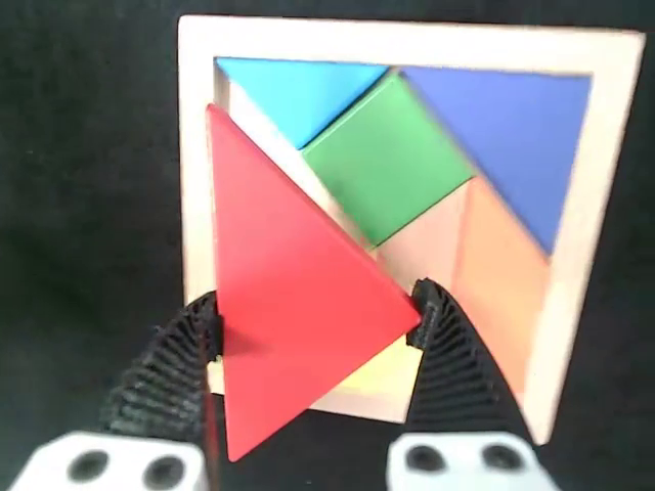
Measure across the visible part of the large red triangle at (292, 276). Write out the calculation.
Real size ~ 4.3 cm
Opposite edges: (217, 282), (382, 271)
Size in the image = sqrt((382 - 217)**2 + (282 - 271)**2) = 165 px
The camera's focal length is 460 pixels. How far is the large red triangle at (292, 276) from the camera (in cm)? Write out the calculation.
Depth = focal length * real size / size in the image = 460 * 4.3 / 165 = 12.0 cm
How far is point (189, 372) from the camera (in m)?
0.10
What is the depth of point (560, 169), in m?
0.13
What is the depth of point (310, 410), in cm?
17.4
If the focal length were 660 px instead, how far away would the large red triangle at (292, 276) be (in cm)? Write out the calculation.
Depth = focal length * real size / size in the image = 660 * 4.3 / 165 = 17.2 cm
